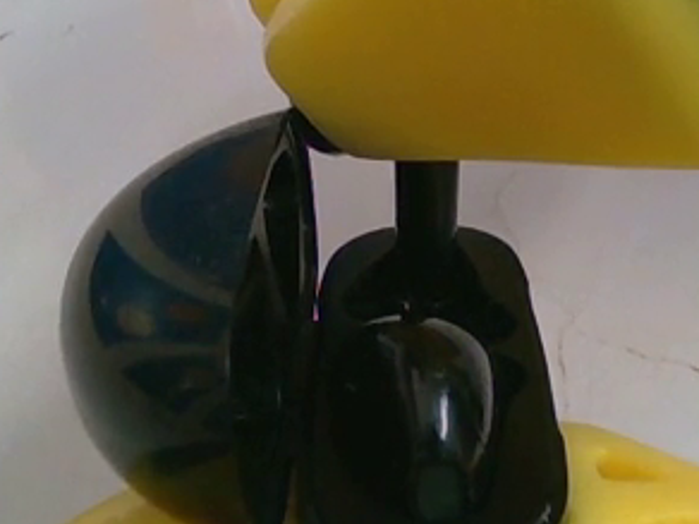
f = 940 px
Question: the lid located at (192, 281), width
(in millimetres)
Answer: 20 mm wide.

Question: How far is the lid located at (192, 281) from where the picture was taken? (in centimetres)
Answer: Its depth is about 7 cm.

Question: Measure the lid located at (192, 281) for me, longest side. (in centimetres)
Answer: I'd put the lid located at (192, 281) at 3 cm.

